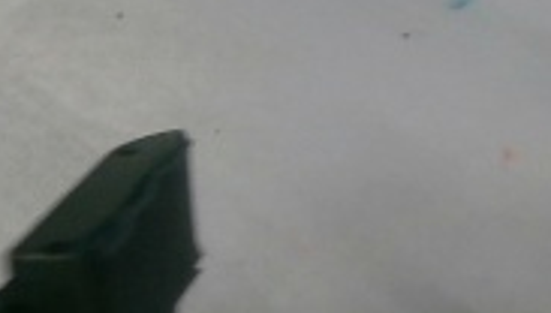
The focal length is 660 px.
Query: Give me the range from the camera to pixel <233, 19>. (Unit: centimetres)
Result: Estimated at 19.2 cm.
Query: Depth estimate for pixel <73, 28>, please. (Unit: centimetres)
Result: 19.9 cm.
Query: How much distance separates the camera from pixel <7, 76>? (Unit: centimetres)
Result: Depth: 18.8 cm.
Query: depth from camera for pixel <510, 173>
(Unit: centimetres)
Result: Its depth is about 14.2 cm.
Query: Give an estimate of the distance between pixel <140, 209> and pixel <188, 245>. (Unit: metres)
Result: Close to 0.018 m.
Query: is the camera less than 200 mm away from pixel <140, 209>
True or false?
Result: true
